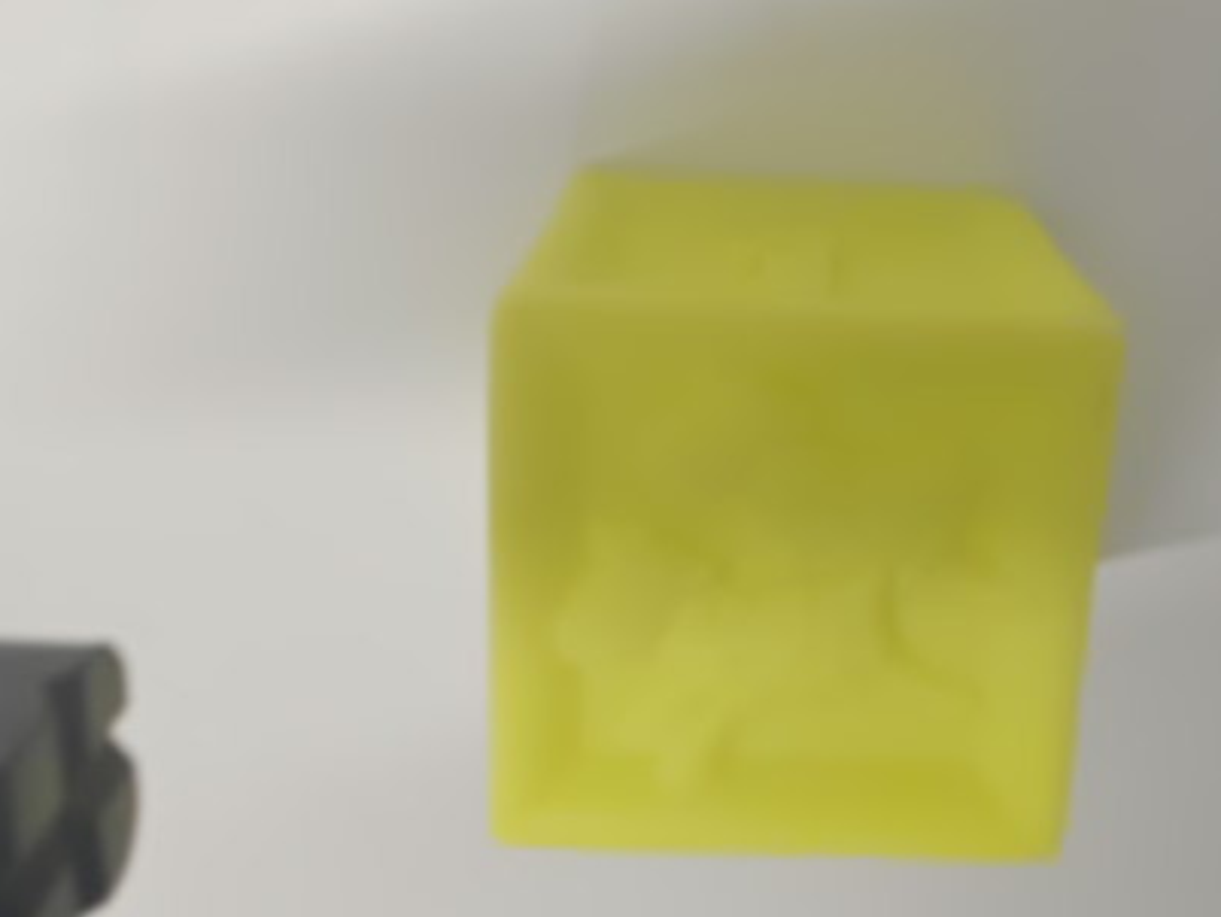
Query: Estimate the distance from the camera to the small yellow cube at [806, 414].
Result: 13.5cm
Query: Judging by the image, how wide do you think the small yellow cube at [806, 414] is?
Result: 5.4cm
